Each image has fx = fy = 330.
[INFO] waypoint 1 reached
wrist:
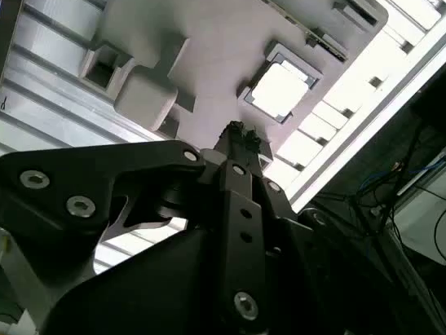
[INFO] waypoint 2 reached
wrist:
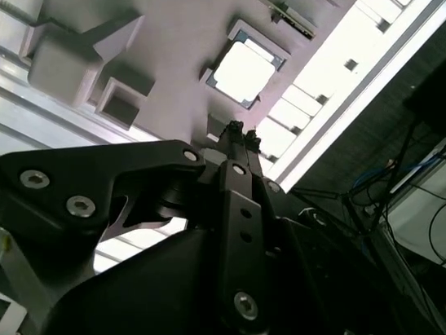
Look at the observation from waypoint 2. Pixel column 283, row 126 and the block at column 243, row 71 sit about 80mm from each other.
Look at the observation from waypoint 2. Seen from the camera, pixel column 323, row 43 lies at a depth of 286mm.
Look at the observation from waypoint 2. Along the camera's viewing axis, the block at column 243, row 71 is 281mm out.
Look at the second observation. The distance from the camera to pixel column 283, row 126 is 334mm.
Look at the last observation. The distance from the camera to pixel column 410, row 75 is 1155mm.
